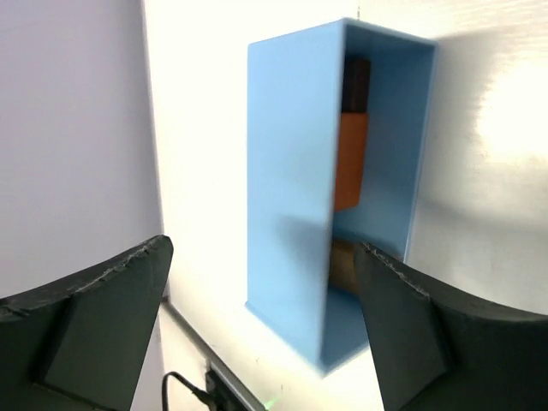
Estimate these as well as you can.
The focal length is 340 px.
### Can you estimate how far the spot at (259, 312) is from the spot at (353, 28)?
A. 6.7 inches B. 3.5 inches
A. 6.7 inches

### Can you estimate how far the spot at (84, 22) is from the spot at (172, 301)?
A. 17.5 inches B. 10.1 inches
A. 17.5 inches

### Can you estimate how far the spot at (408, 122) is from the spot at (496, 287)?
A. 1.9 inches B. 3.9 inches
B. 3.9 inches

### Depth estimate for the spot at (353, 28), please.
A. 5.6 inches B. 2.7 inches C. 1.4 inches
A. 5.6 inches

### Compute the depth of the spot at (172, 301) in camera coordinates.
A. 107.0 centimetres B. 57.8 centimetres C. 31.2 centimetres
B. 57.8 centimetres

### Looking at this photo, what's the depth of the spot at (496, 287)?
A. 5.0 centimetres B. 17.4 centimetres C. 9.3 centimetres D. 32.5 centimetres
B. 17.4 centimetres

